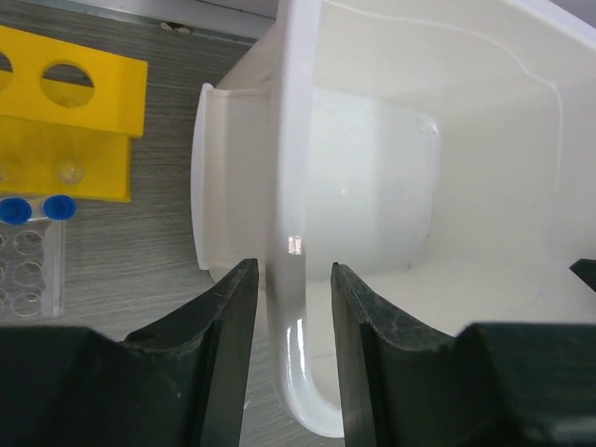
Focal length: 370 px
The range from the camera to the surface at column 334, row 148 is 35.9 centimeters.
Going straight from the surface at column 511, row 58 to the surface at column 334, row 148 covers 16.2 centimeters.
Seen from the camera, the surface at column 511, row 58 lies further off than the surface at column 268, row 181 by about 14.7 centimeters.
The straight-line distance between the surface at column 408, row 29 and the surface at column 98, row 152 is 22.3 centimeters.
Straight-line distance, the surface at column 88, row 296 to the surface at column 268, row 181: 20.4 centimeters.
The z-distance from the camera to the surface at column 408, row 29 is 23.8 centimeters.
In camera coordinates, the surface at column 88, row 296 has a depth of 26.4 centimeters.
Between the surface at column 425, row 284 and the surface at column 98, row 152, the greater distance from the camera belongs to the surface at column 425, row 284.
